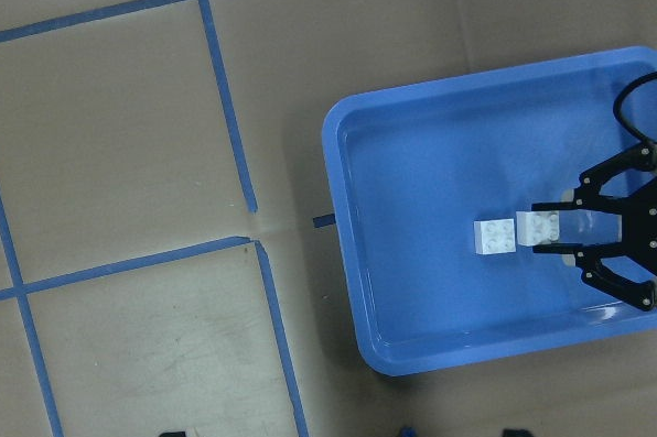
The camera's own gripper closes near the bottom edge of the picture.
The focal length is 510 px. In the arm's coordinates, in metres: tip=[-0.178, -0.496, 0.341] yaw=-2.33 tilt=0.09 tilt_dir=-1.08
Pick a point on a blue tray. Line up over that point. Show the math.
Blue tray: at (428, 157)
Where the gripper would land: (313, 301)
Error right in the picture ~ 0.115 m
Error up in the picture ~ 0.140 m
Picture right, in the arm's axes = (cos(yaw), sin(yaw)) = (cos(-2.33), sin(-2.33)) = (-0.688, -0.725)
Picture up, in the arm's axes = (-sin(yaw), cos(yaw)) = (0.725, -0.688)
Move = error right * picture right + error up * picture up = 0.115 * (-0.688, -0.725) + 0.140 * (0.725, -0.688) = (0.022, -0.180) m
Target = tip + move = (-0.178, -0.496) + (0.022, -0.180) = (-0.156, -0.676) m
Distance to move = sqrt(0.022**2 + (-0.180)**2) = 0.181 m
Lined up to begin with (within 0.02 m)? 0.181 >= 0.02, so no
